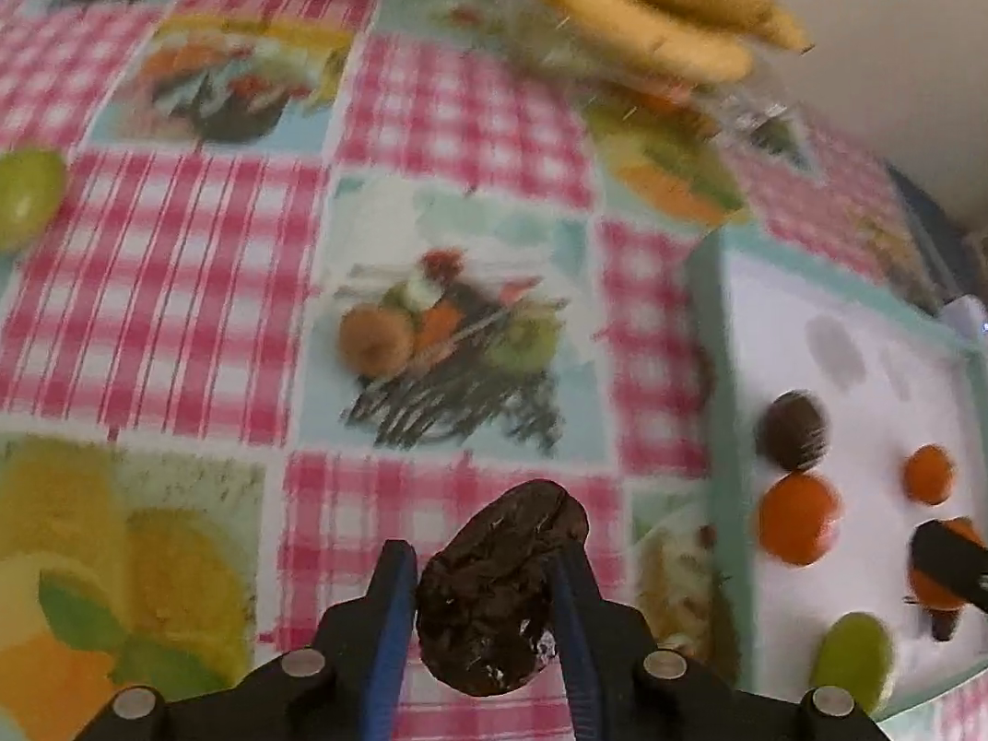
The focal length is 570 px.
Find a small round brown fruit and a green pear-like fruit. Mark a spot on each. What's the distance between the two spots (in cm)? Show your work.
Small round brown fruit: at (376, 338), depth ≈ 18.3 cm
Green pear-like fruit: at (858, 654), depth ≈ 18.6 cm
Gap in the image plane ≈ 23.5 cm
Depth gap = 18.6 - 18.3 = 0.3 cm
Distance = sqrt(gap in the image plane^2 + depth gap^2) = sqrt(23.5^2 + 0.3^2) = 23.5 cm
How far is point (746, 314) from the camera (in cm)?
26.0
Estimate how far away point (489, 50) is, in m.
0.29
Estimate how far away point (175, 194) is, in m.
0.20
